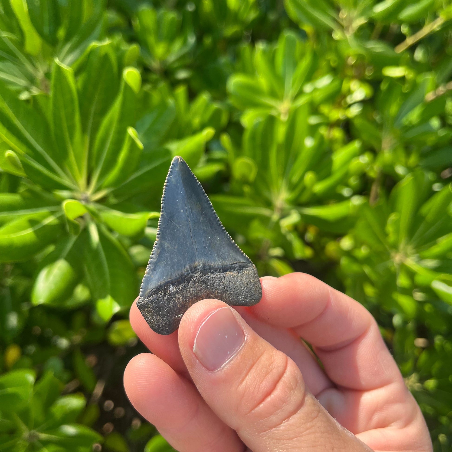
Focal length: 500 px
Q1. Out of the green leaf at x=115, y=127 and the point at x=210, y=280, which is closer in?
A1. point at x=210, y=280

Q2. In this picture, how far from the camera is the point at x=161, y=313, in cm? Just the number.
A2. 18.4

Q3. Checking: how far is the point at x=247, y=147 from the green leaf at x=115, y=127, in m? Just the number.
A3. 0.081

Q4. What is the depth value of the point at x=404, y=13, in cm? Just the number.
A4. 25.8

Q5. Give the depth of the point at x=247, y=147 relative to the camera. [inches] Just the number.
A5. 10.6

